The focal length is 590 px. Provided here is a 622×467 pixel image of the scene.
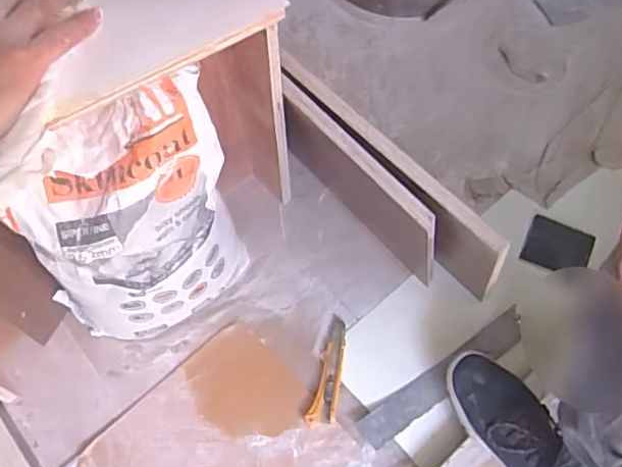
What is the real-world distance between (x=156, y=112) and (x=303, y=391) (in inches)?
17.13

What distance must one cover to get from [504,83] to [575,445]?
67.3cm

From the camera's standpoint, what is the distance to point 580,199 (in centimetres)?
92.2

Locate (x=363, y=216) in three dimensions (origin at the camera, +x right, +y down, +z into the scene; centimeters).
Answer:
(8.4, -2.7, 94.6)

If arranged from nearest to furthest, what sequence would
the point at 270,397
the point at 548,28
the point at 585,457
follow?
the point at 585,457 < the point at 270,397 < the point at 548,28

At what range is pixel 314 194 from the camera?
3.161ft

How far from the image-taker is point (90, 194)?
63.1 centimetres

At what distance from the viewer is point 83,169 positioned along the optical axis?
62.0 cm

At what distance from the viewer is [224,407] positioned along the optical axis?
0.82 m

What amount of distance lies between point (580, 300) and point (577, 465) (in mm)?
268

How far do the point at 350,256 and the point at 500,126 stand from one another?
0.36 metres

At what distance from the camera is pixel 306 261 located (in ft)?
3.00

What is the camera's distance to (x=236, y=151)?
0.91 metres

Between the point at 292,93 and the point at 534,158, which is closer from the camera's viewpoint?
the point at 292,93

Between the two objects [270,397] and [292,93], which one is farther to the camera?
[270,397]

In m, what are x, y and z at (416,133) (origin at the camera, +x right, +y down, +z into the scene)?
(0.186, -0.177, 1.035)

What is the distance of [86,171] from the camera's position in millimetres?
621

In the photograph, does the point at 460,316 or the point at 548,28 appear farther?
the point at 548,28

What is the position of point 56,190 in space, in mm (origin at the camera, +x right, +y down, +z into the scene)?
(-270, -46, 626)

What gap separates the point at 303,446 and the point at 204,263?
278mm

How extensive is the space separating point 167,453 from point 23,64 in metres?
0.58

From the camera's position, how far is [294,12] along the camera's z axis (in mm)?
1139

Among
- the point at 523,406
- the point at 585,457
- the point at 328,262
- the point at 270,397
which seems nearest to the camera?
the point at 585,457
